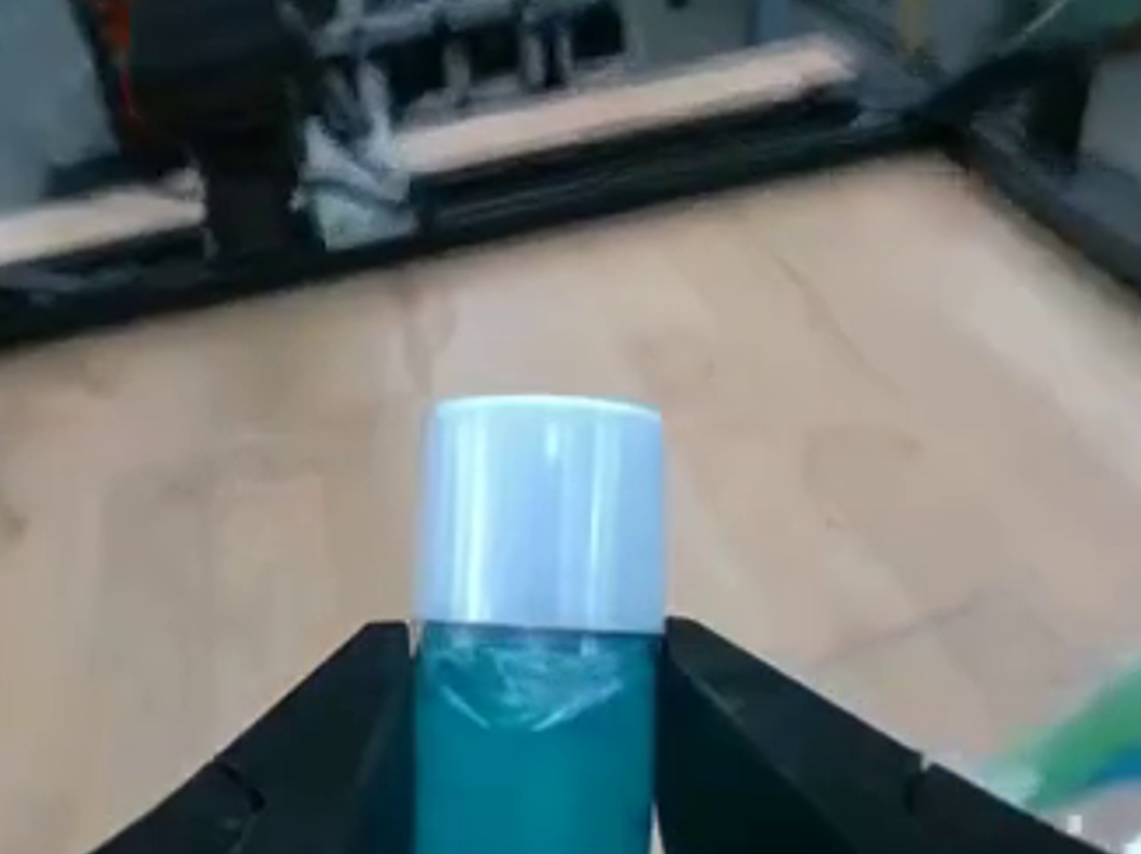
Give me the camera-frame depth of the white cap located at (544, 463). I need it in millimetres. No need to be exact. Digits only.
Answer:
96
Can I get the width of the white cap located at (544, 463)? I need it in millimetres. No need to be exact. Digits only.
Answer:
21
